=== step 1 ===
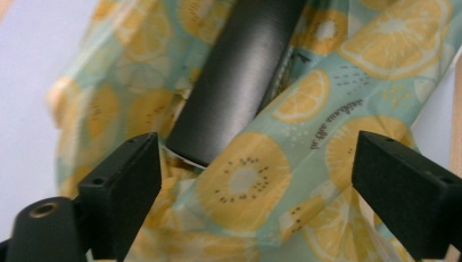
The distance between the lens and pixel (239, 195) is 13 cm.
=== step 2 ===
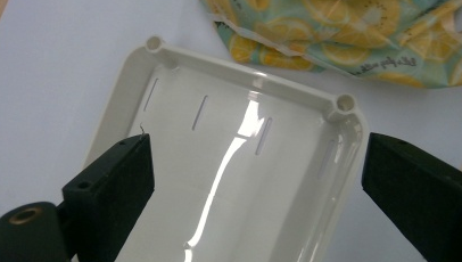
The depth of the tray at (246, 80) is 21 cm.
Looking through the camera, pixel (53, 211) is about 6 cm away.
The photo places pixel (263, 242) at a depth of 21 cm.
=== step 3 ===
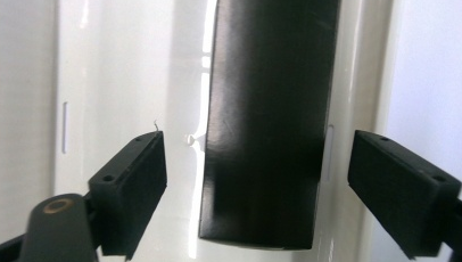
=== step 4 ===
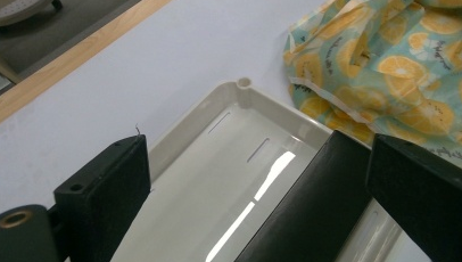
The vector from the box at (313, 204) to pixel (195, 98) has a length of 19 cm.
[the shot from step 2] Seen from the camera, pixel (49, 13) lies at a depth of 28 cm.
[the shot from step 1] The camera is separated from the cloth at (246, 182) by 13 cm.
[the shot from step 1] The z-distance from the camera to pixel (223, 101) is 16 cm.
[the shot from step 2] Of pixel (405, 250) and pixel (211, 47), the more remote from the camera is pixel (211, 47).
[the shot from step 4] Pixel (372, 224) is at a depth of 21 cm.
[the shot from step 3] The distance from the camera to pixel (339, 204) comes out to 15 cm.
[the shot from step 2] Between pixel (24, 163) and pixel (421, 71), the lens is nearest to pixel (421, 71).
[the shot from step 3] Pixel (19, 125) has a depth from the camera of 15 cm.
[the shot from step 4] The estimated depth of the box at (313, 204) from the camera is 17 cm.
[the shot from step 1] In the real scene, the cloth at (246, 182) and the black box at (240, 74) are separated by 7 cm, point to point.
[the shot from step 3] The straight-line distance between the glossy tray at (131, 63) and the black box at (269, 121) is 11 cm.
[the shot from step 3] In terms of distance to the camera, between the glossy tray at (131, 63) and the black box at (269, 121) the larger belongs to the glossy tray.
